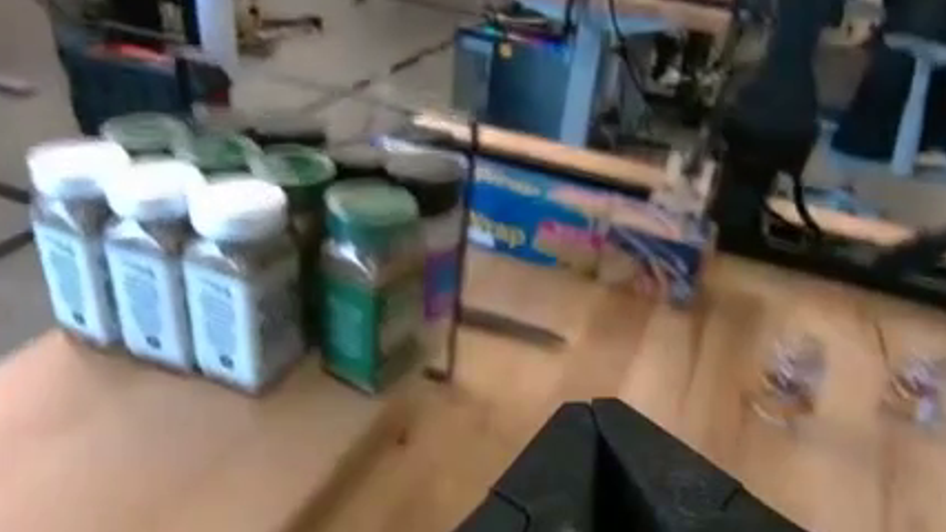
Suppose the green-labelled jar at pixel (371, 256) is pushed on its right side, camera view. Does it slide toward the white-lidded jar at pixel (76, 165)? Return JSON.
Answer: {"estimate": "yes"}
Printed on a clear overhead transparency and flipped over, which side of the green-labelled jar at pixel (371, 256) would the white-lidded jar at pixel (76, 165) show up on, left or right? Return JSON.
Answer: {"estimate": "right"}
